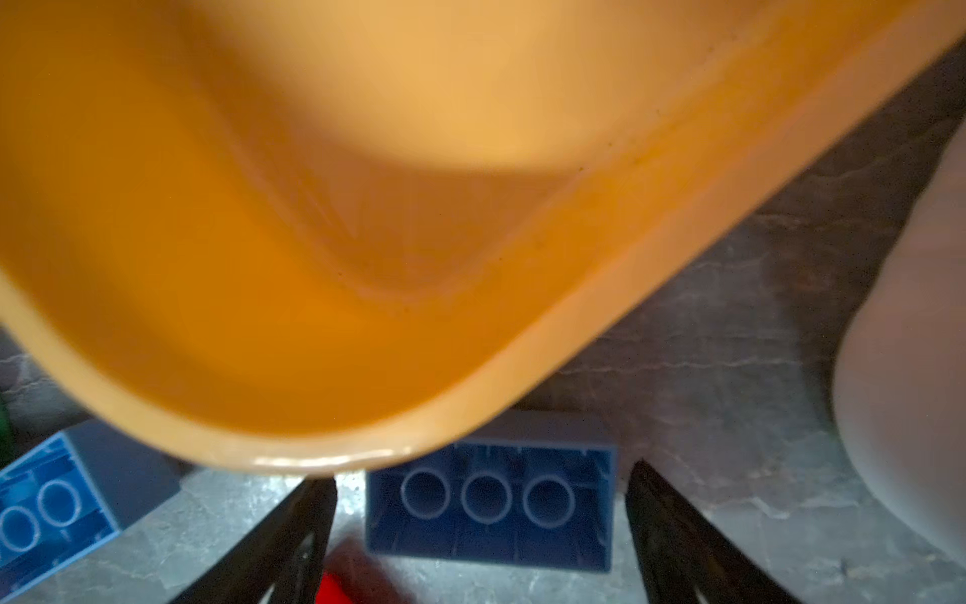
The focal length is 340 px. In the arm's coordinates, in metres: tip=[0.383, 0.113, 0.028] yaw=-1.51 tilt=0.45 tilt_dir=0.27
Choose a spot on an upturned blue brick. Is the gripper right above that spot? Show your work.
Upturned blue brick: at (488, 509)
Spot straight below the gripper: (473, 487)
Gap right in the image ~ 0.005 m
Gap up in the image ~ -0.004 m
Image right, in the arm's axes = (cos(yaw), sin(yaw)) = (cos(-1.51), sin(-1.51)) = (0.061, -0.998)
Image up, in the arm's axes = (-sin(yaw), cos(yaw)) = (0.998, 0.061)
Move = gap right * image right + gap up * image up = 0.005 * (0.061, -0.998) + (-0.004) * (0.998, 0.061) = (-0.004, -0.005) m
New position = tip + move = (0.383, 0.113) + (-0.004, -0.005) = (0.379, 0.108) m
Distance to move = sqrt((-0.004)**2 + (-0.005)**2) = 0.006 m
Lined up (within 0.02 m)? 0.006 < 0.02, so yes
